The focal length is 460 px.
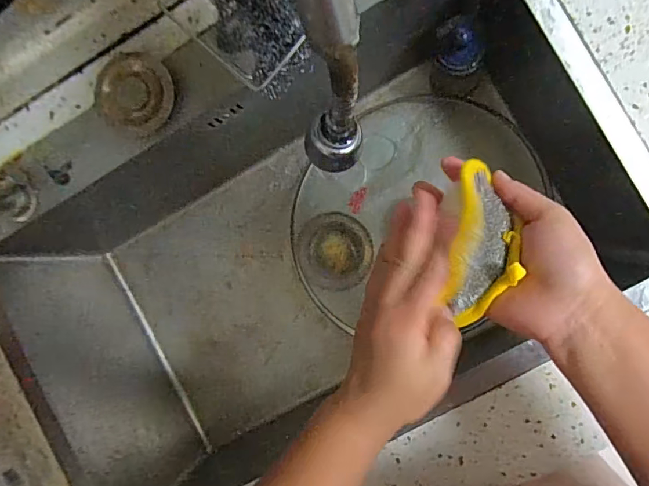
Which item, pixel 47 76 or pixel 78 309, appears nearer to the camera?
pixel 47 76

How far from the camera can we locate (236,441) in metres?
0.682

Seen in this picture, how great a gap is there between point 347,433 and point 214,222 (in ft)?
1.523

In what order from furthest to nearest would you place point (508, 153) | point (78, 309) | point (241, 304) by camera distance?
point (241, 304)
point (78, 309)
point (508, 153)

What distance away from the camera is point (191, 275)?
71.9 centimetres

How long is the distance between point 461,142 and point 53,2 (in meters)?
0.461

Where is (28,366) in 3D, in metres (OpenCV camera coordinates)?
(-0.324, 0.137, 0.552)

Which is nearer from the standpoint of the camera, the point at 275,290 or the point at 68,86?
the point at 68,86

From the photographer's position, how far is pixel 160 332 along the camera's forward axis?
72.8cm

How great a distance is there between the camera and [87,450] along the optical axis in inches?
21.53

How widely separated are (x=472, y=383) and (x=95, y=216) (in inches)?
22.04

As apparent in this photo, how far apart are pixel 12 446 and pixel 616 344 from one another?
2.007ft

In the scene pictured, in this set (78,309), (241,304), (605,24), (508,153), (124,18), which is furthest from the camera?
(241,304)

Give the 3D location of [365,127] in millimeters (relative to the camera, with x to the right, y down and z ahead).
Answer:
(59, -159, 634)

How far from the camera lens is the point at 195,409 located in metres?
0.704

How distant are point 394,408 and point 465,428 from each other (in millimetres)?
175

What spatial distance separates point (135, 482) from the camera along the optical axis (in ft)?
1.865

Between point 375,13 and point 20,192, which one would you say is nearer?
point 20,192

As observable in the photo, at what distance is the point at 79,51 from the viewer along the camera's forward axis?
1.636ft

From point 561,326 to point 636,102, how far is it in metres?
0.260

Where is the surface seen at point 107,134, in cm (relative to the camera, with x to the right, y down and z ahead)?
(-22.6, -11.5, 51.7)

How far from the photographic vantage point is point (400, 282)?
0.304 metres

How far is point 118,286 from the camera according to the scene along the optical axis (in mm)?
697
